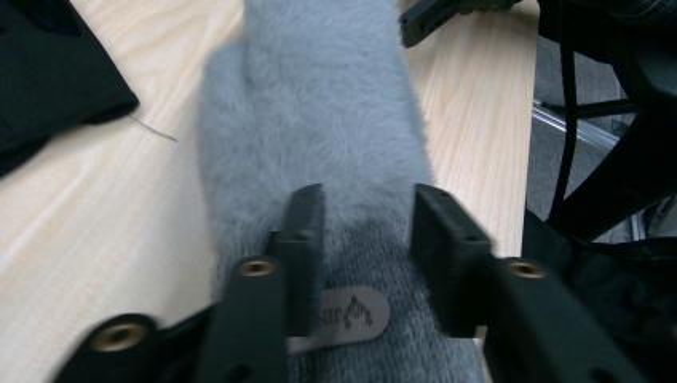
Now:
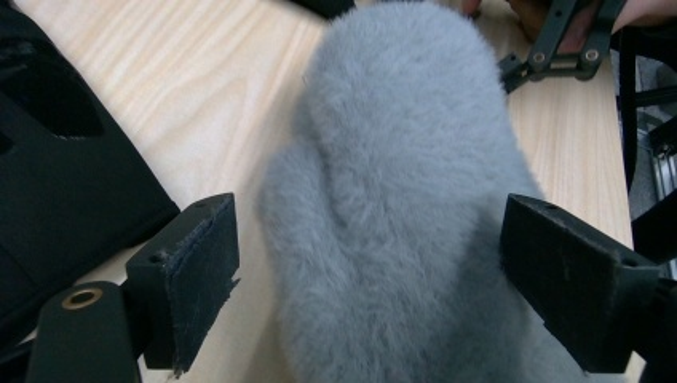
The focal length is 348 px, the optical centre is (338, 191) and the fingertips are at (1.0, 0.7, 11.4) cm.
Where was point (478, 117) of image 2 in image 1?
[363, 18]
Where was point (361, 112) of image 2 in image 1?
[274, 7]
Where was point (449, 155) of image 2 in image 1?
[333, 37]
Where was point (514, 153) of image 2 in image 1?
[390, 47]
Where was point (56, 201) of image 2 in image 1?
[37, 78]
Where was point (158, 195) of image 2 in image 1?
[121, 87]
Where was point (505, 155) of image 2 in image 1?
[381, 45]
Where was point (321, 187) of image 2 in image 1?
[241, 62]
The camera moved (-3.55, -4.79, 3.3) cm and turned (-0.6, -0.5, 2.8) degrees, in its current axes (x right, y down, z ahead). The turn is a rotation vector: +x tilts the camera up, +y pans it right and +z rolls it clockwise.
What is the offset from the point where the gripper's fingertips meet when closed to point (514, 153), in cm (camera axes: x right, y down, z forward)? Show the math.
Same point in image 1: (390, 47)
Lens distortion: small
With the camera's turn undone = (390, 47) rotated by (0.6, 0.5, -2.8) degrees = (386, 40)
Disparity in x = 386 − 514 = -128 px
Pixels from centre = 386 − 338 = 48 px
Depth = (focal length × move right − pixels from centre × move ahead) ÷ disparity = (348 × (-3.55) − 48 × 3.3) ÷ (-128) = (-1235.4 − 158.4) ÷ (-128) = -1393.8 ÷ (-128) = 10.9 cm
Right of the camera = (x − centre x) × depth ÷ focal length = (514 − 338) × 10.9 ÷ 348 = 5.5 cm
Down from the camera = (y − centre y) × depth ÷ focal length = (153 − 191) × 10.9 ÷ 348 = -1.2 cm
Offset = (right, down, depth) − fingertips = (5.5, -1.2, 10.9) − (1.0, 0.7, 11.4) = (4.5, -1.9, -0.5) cm
Between the fingers? no
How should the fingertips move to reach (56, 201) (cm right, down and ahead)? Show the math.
Same point in image 1: (37, 78)
Lens distortion: small
With the camera's turn undone = (37, 78) rotated by (0.6, 0.5, -2.8) degrees = (36, 90)
Disparity in y = 90 − 201 = -111 px
Pixels from centre = 90 − 191 = -101 px
Depth = (focal length × move down − pixels from centre × move ahead) ÷ disparity = (348 × (-4.79) − (-101) × 3.3) ÷ (-111) = (-1666.92 − (-333.3)) ÷ (-111) = -1333.62 ÷ (-111) = 12.0 cm
Right of the camera = (x − centre x) × depth ÷ focal length = (56 − 338) × 12.0 ÷ 348 = -9.7 cm
Down from the camera = (y − centre y) × depth ÷ focal length = (201 − 191) × 12.0 ÷ 348 = 0.3 cm
Offset = (right, down, depth) − fingertips = (-9.7, 0.3, 12.0) − (1.0, 0.7, 11.4) = (-10.7, -0.4, 0.6) cm
Between the fingers? no
